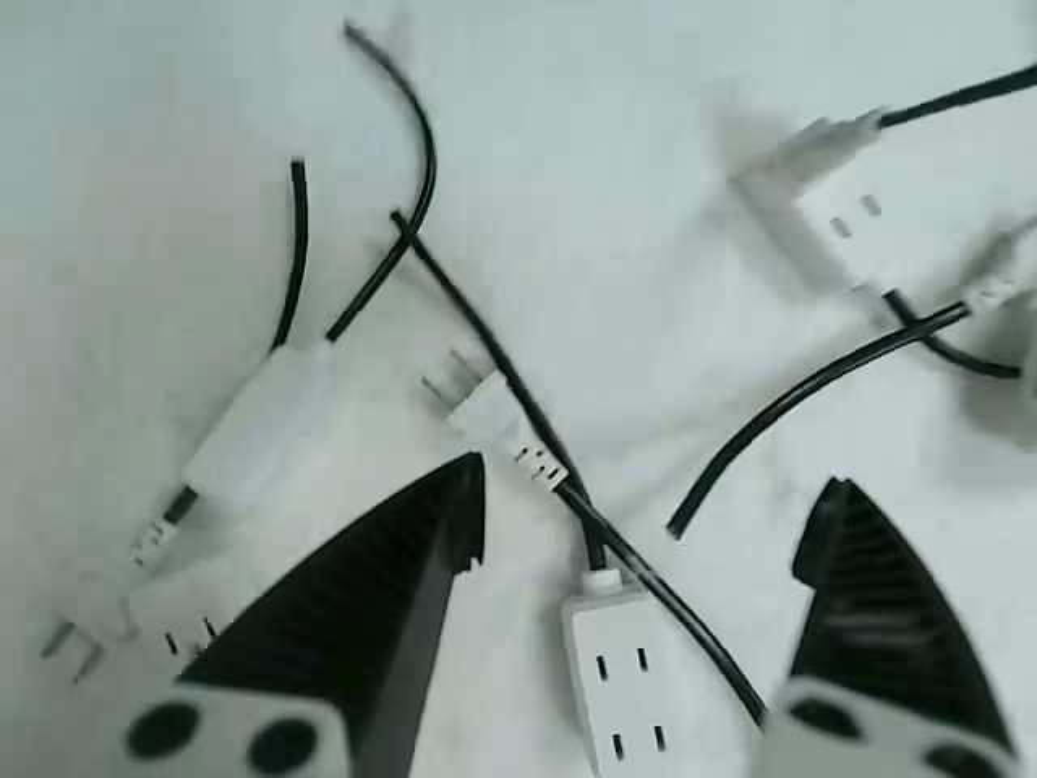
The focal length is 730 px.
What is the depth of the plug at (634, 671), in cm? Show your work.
True size ≈ 2.8 cm
Opposite edges: (574, 683), (670, 665)
Size in pixels = √((670 − 574)² + (683 − 665)²) = 98 px
Depth = focal length × true size ÷ size in pixels = 730 × 2.8 ÷ 98 = 20.9 cm
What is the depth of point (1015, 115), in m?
0.238
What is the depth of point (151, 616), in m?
0.209
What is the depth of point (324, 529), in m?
0.233
